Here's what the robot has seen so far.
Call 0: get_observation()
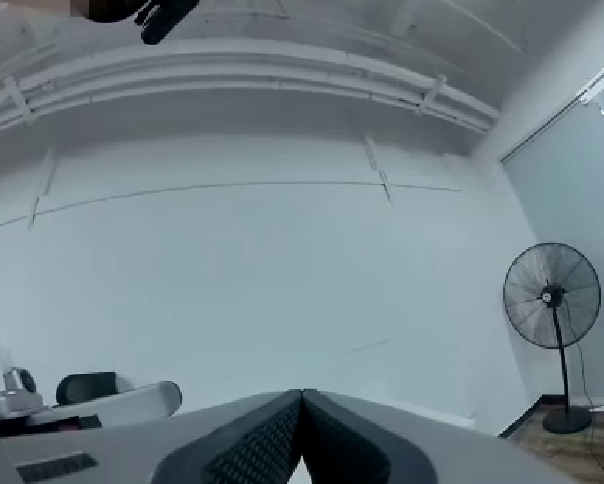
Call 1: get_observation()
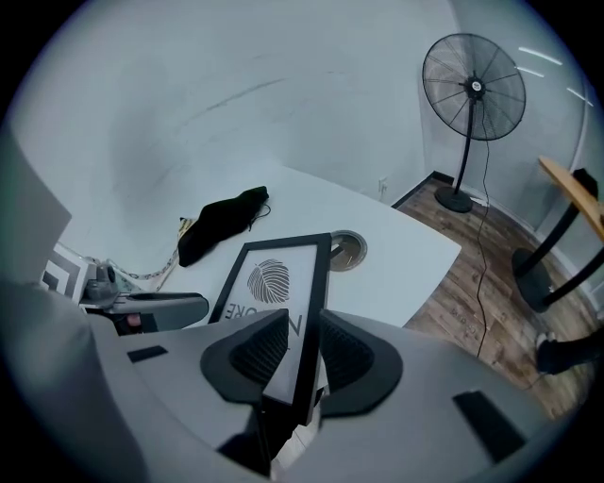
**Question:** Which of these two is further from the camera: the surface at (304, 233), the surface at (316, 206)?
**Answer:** the surface at (316, 206)

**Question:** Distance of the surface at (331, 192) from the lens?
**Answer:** around 0.29 meters

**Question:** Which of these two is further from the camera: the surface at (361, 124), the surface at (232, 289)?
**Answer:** the surface at (361, 124)

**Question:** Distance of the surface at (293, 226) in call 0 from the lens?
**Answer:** around 1.41 meters

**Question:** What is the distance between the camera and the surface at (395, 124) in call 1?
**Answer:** around 0.67 meters

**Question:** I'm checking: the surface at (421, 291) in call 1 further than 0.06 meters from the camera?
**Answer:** yep

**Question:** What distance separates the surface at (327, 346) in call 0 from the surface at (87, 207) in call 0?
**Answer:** around 1.68 meters

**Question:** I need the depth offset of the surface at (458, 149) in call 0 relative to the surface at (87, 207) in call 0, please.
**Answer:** around 1.12 meters

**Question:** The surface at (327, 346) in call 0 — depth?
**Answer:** around 1.16 meters

